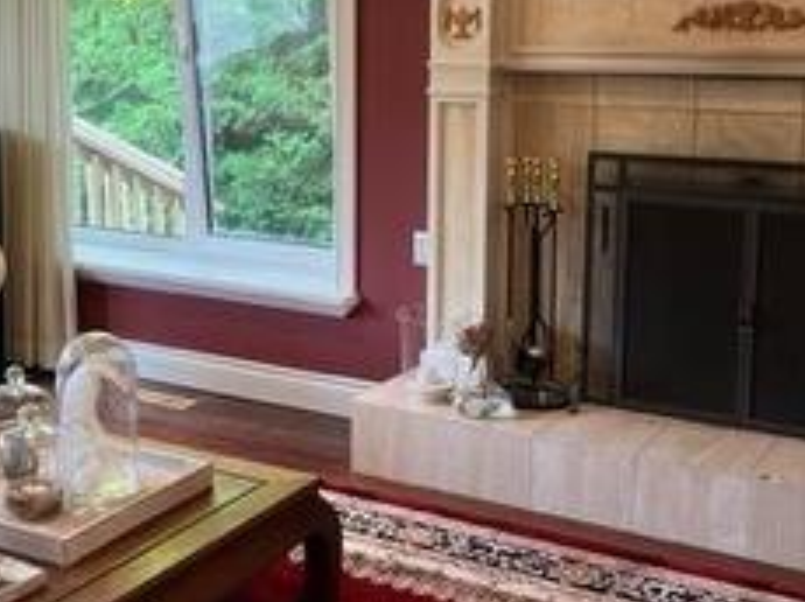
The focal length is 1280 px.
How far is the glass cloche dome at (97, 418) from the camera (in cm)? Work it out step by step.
Endpoints: (95, 331), (101, 505)
Real size ≈ 35.0 cm
Size in the image = √((101 - 95)² + (505 - 331)²) = 174 px
Depth = focal length × real size / size in the image = 1280 × 35.0 / 174 = 257.5 cm
